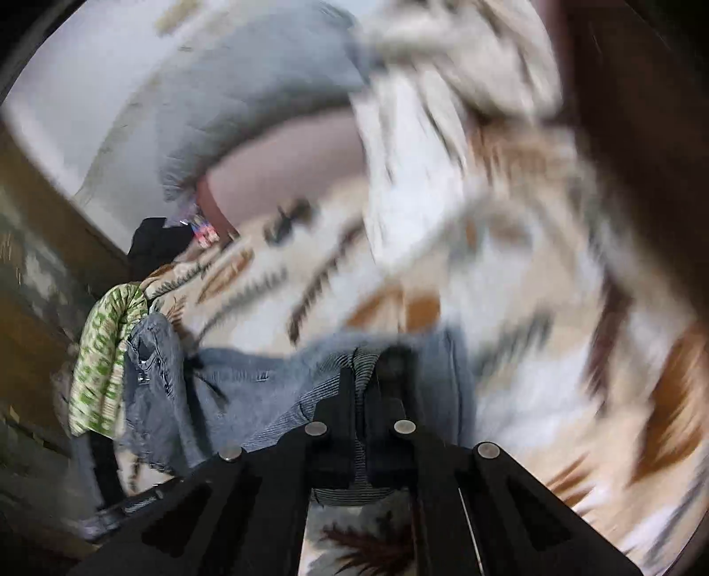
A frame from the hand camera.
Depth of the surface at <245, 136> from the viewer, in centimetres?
47.6 cm.

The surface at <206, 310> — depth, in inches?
19.8 in.

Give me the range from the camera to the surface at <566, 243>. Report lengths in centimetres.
24.4 cm.

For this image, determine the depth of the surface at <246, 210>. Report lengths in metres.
0.598 m.

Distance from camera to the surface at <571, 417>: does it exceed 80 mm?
Yes.

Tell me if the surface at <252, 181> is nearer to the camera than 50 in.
Yes.

